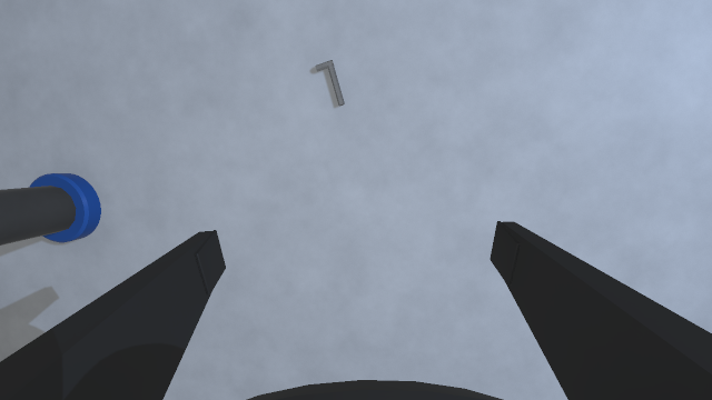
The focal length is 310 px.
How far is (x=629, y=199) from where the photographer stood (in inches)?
13.46

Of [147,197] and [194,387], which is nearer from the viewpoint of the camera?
[147,197]

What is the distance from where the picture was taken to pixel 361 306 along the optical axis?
0.388 m

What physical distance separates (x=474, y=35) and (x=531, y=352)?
1.248 ft

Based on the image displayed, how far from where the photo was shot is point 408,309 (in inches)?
15.06

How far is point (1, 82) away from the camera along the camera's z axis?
0.397 metres

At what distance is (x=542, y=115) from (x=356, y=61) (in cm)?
21.6

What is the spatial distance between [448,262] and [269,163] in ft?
0.819

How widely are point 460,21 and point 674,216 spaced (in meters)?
0.321

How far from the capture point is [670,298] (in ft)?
1.151

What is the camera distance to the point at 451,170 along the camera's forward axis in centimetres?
35.6

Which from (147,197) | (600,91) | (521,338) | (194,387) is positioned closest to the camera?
(600,91)

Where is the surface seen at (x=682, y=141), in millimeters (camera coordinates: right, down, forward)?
(352, -63, 329)

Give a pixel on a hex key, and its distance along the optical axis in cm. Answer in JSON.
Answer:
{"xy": [333, 78], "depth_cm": 35.0}

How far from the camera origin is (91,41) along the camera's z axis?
37.8cm

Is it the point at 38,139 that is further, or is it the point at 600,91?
the point at 38,139

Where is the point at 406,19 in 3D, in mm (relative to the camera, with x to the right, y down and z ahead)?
(56, -201, 340)

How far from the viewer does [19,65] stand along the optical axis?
391 mm
